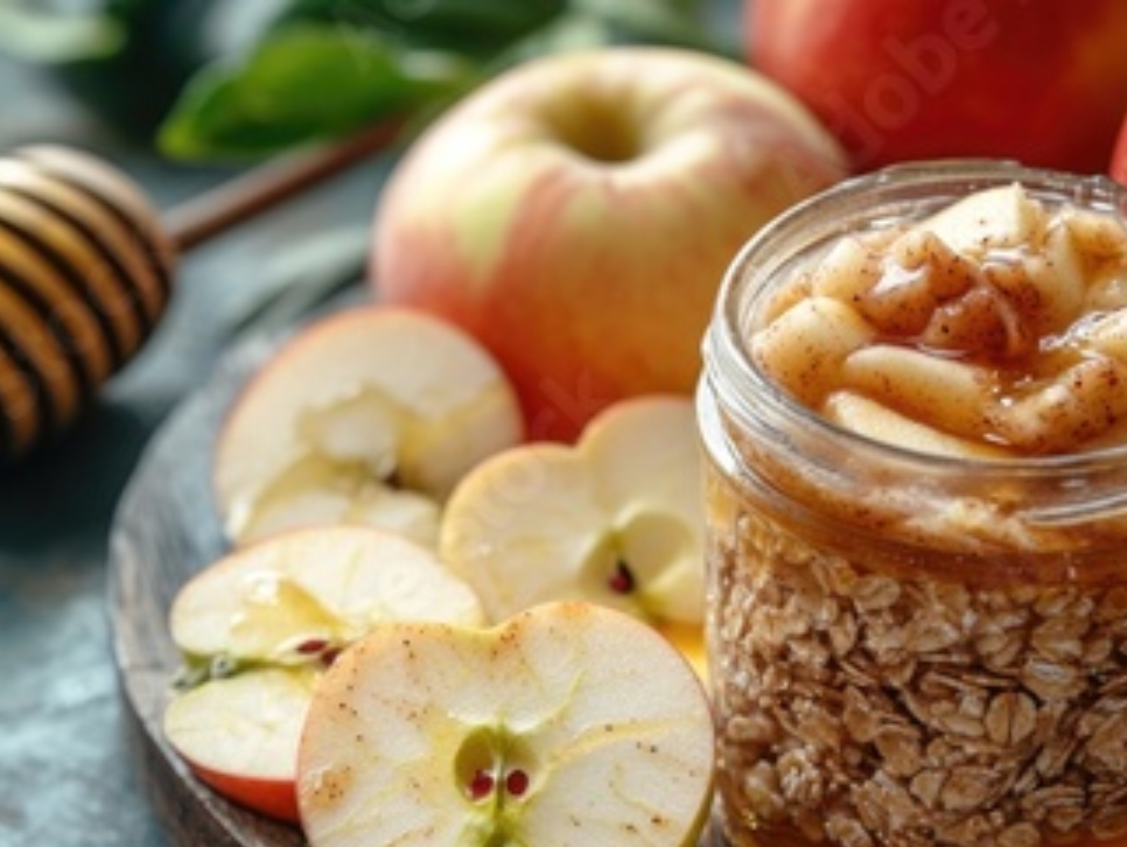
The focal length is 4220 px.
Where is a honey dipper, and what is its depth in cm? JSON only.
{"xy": [29, 295], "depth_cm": 80.6}
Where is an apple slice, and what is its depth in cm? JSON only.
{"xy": [505, 782], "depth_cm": 67.2}
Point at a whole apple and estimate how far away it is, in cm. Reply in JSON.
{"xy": [593, 218], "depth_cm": 75.9}
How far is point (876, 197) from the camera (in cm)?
69.8
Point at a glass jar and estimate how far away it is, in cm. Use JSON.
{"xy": [1006, 614], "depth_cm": 64.0}
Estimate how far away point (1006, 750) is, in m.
0.651
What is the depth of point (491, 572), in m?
0.730
